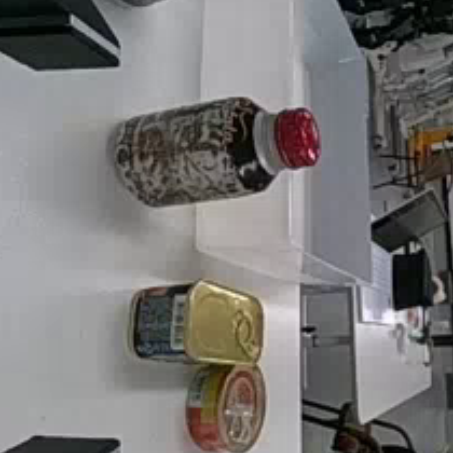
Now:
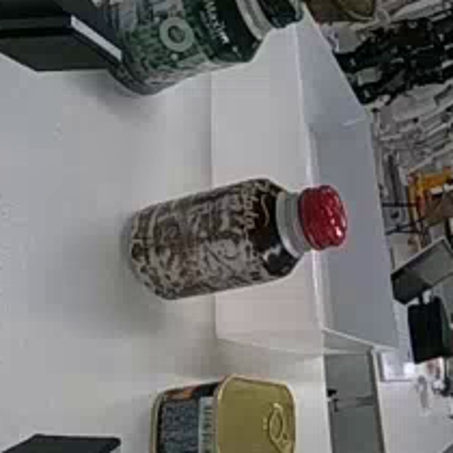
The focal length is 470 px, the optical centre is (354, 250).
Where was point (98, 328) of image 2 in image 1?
[83, 223]
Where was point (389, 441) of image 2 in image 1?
[362, 377]
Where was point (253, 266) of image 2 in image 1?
[229, 178]
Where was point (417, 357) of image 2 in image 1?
[397, 304]
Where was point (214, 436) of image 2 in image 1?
[185, 329]
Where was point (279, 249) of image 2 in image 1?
[255, 165]
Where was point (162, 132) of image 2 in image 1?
[153, 47]
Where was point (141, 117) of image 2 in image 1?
[133, 30]
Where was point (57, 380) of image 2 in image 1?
[44, 262]
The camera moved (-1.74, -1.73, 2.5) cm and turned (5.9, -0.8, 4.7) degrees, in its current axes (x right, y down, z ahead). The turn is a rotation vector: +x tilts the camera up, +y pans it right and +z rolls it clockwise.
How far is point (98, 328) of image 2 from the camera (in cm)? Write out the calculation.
Same point in image 1: (83, 223)
Lens distortion: small
Without the rotation = (83, 223) rotated by (-5.9, 0.8, -4.7) degrees = (92, 293)
Shift in y = 293 - 328 = -35 px
Pixels from centre = 293 - 250 = 43 px
Depth = (focal length × move down - pixels from centre × move ahead) / shift = (470 × (-1.73) - 43 × 2.5) / (-35) = (-813.1 - 107.5) / (-35) = -920.6 / (-35) = 26.3 cm
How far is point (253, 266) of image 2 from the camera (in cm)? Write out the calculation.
Same point in image 1: (229, 178)
Lens distortion: small
Without the rotation = (229, 178) rotated by (-5.9, 0.8, -4.7) degrees = (234, 237)
Shift in y = 237 - 266 = -29 px
Pixels from centre = 237 - 250 = -13 px
Depth = (focal length × move down - pixels from centre × move ahead) / shift = (470 × (-1.73) - (-13) × 2.5) / (-29) = (-813.1 - (-32.5)) / (-29) = -780.6 / (-29) = 26.9 cm
